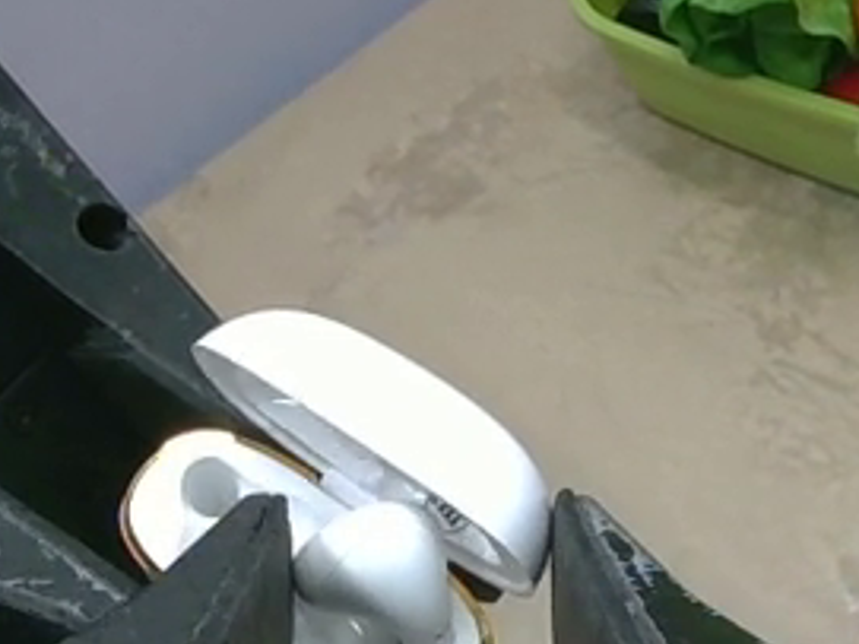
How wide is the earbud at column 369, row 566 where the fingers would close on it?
0.018 m
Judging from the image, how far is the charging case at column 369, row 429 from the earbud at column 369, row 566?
0.016 m
